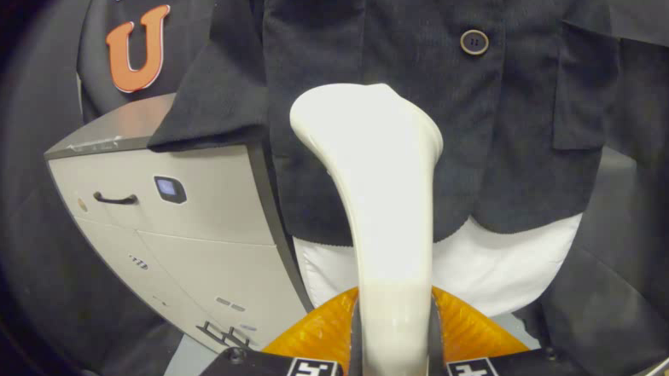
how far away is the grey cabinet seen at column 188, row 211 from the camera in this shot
12.3 inches.
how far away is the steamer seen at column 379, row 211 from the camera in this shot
4.8 inches.
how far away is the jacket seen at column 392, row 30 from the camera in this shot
6.8 inches.
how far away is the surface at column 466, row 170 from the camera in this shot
8.4 inches.
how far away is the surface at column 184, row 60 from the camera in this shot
23.4 inches.
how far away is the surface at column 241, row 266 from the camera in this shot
14.5 inches.
